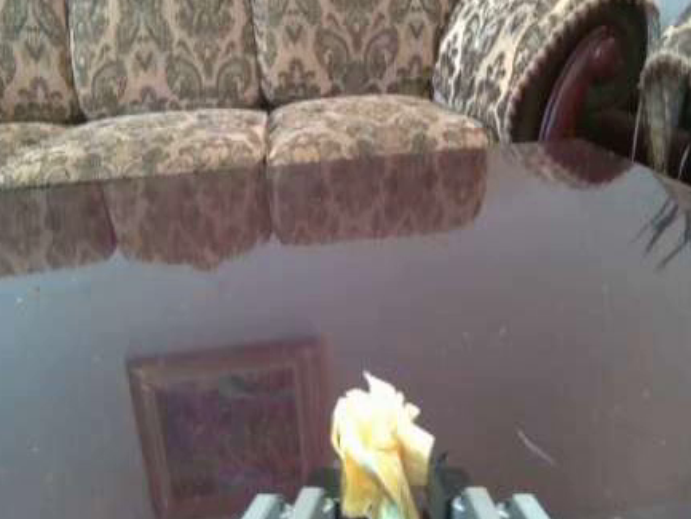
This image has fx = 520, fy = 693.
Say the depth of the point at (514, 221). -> 21.5 in
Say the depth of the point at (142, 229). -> 23.0 in
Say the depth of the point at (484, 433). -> 10.9 in
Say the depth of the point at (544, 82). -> 44.6 in
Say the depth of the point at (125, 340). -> 14.9 in
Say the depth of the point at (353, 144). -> 44.6 in
